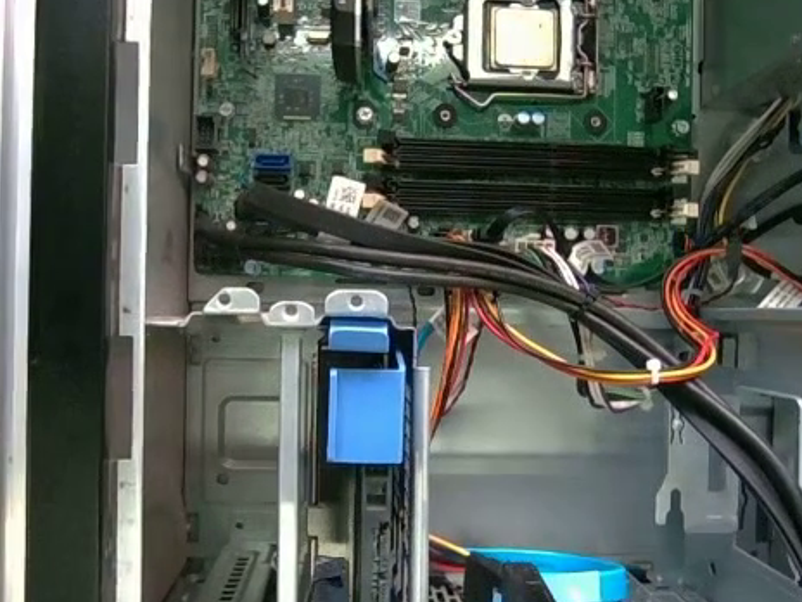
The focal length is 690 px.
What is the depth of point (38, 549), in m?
0.168
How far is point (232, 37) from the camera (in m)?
0.324
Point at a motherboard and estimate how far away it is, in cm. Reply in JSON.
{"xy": [434, 64], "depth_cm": 33.1}
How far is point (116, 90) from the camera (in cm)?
17.3
